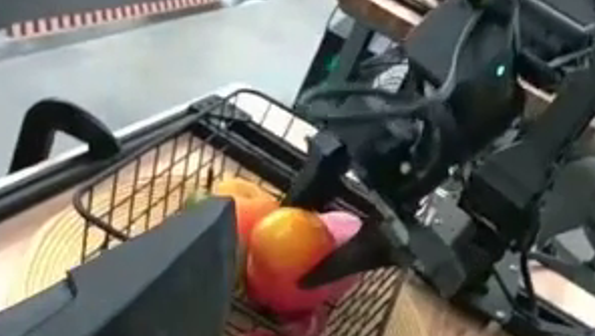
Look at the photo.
1. At what distance from the camera does the spot at (220, 210) appear? Round it.
The camera sees the spot at (220, 210) at a depth of 10 cm.
2. From where the camera is, is the spot at (370, 302) the more distant one compared to the spot at (15, 97)? True or false?
false
3. What distance separates the spot at (366, 65) from the camera? Round it.
In camera coordinates, the spot at (366, 65) has a depth of 200 cm.
4. How far is the spot at (491, 113) located from the spot at (220, 210)? Round it.
The vector from the spot at (491, 113) to the spot at (220, 210) has a length of 44 cm.
5. How far back from the lens is the spot at (232, 161)? Round it.
The depth of the spot at (232, 161) is 77 cm.
6. How far away does the spot at (507, 71) sit from the point where this was shot? Round it.
The spot at (507, 71) has a depth from the camera of 51 cm.
7. How far away from the viewer does the spot at (491, 113) sit? Round it.
The spot at (491, 113) appears at a camera distance of 51 cm.
8. How far would I have to move to get from the spot at (15, 97) to the spot at (370, 302) in a straight line? Round it.
The vector from the spot at (15, 97) to the spot at (370, 302) has a length of 189 cm.
